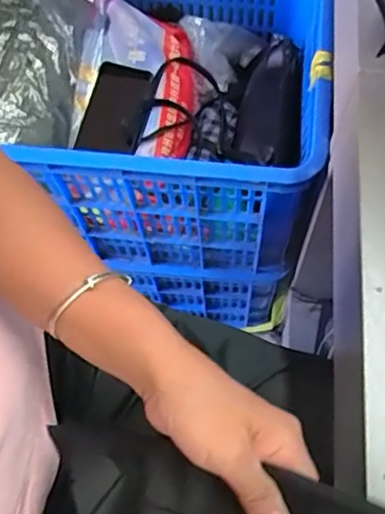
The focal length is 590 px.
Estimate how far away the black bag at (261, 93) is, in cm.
85.9
